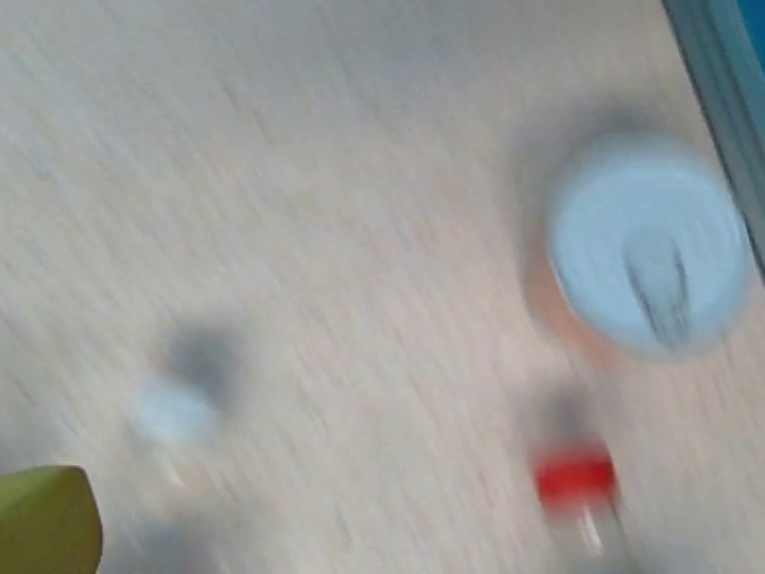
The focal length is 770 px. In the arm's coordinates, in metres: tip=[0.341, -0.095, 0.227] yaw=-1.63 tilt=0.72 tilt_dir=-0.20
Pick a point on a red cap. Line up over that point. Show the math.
Red cap: at (578, 476)
Where the gripper would land: (408, 444)
Offset right in the picture ≈ 0.062 m
Offset up in the picture ≈ -0.011 m
Picture right, in the arm's axes = (cos(yaw), sin(yaw)) = (cos(-1.63), sin(-1.63)) = (-0.059, -0.998)
Picture up, in the arm's axes = (-sin(yaw), cos(yaw)) = (0.998, -0.059)
Move = offset right × picture right + offset up × picture up = 0.062 × (-0.059, -0.998) + (-0.011) × (0.998, -0.059) = (-0.015, -0.061) m
Target = tip + move = (0.341, -0.095) + (-0.015, -0.061) = (0.326, -0.156) m
Length of the move = √((-0.015)² + (-0.061)²) = 0.063 m
Lined up before the move (within 0.02 m)? 0.063 ≥ 0.02, so no
